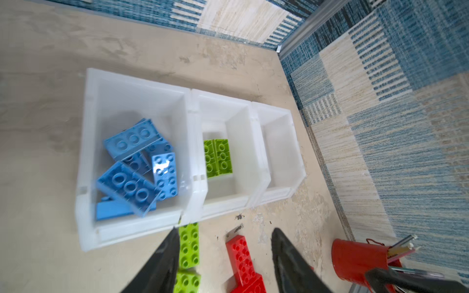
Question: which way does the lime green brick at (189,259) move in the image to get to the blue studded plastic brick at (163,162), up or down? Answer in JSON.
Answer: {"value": "up"}

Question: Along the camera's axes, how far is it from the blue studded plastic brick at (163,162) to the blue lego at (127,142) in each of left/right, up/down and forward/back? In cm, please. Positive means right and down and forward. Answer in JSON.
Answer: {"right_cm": -4, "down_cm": -3, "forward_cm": -1}

